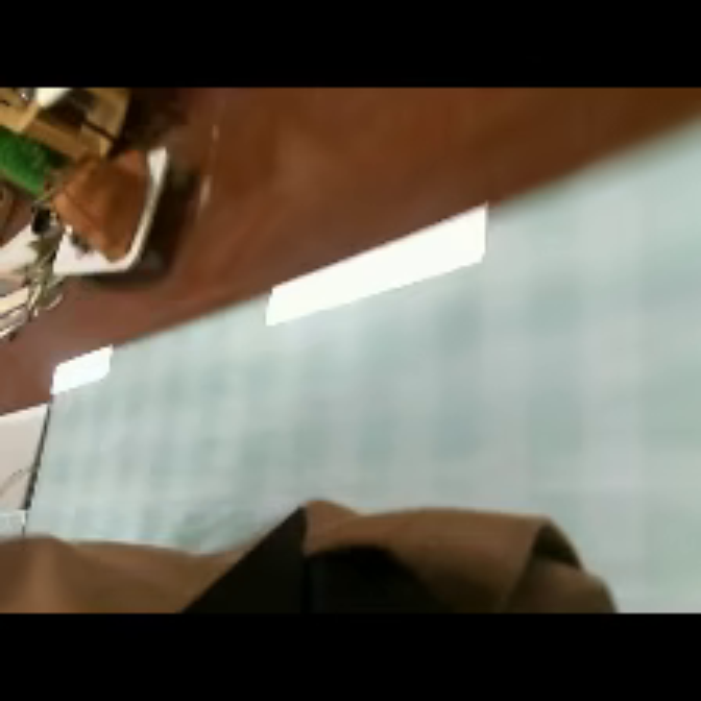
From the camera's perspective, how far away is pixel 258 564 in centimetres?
16.0

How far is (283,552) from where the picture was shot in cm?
16.0
